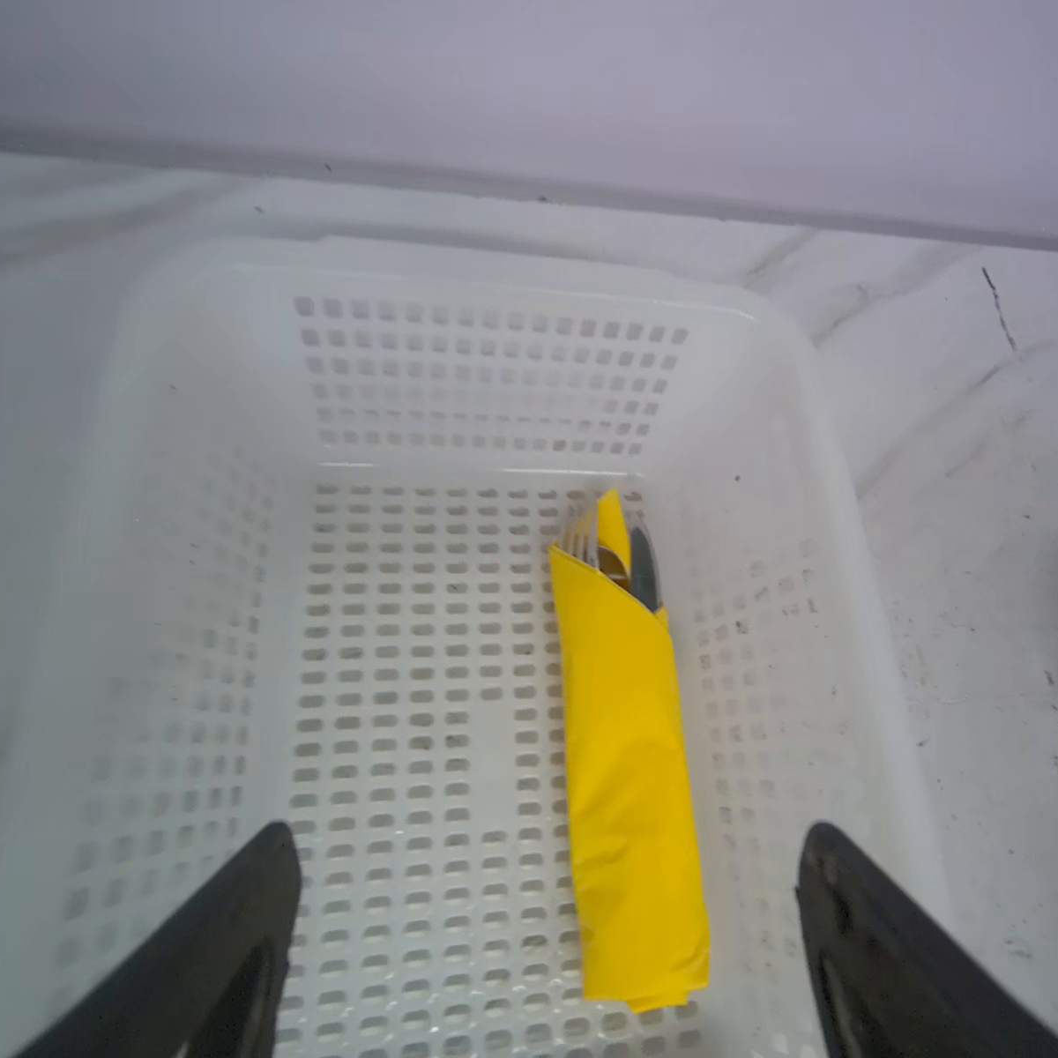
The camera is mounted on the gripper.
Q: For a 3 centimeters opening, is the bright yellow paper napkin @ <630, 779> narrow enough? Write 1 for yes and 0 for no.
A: 0
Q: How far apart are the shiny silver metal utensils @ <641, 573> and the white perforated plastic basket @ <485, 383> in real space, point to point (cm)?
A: 11.8 centimeters
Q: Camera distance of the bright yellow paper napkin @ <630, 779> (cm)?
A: 26.3 centimeters
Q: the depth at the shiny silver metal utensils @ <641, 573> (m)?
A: 0.307 meters
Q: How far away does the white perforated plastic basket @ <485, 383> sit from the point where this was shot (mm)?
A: 273 millimeters
